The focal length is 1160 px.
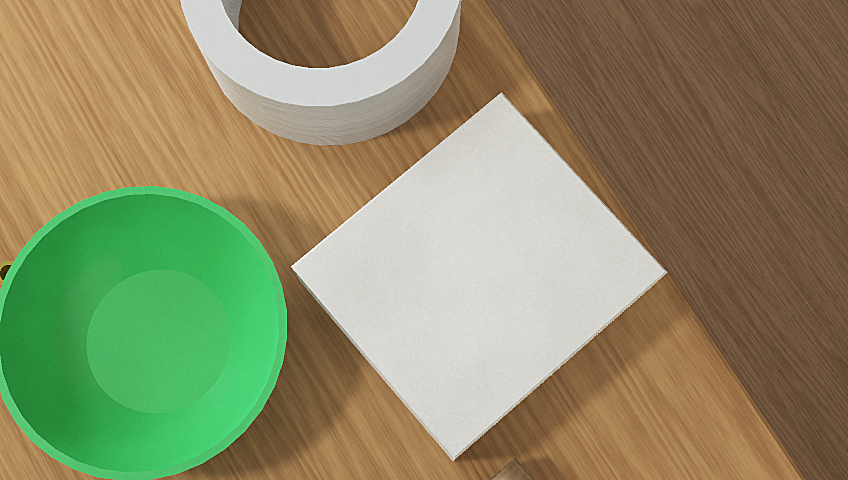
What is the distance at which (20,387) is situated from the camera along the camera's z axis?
1.358 ft

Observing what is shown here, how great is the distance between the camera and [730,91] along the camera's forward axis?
1331 mm

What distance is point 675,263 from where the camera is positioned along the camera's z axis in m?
1.288

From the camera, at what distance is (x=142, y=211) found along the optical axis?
43.1cm

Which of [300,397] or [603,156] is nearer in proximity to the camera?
[300,397]

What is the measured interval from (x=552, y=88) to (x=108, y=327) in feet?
3.126

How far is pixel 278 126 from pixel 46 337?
0.386 feet

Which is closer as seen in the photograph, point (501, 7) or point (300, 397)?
point (300, 397)

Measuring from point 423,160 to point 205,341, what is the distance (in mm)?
108

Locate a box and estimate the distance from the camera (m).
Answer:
(477, 274), 0.416 m

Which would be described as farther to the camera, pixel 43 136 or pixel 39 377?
pixel 43 136

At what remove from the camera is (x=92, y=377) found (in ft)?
1.437

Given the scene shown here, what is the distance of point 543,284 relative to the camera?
41.5 cm

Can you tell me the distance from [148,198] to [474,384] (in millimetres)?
137

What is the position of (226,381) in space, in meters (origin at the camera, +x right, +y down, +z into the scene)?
(-0.074, 0.053, 0.435)

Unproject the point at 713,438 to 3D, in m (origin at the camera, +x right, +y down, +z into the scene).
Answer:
(0.109, 0.075, 0.437)

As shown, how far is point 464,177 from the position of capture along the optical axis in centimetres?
42.4

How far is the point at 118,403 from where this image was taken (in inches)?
17.17
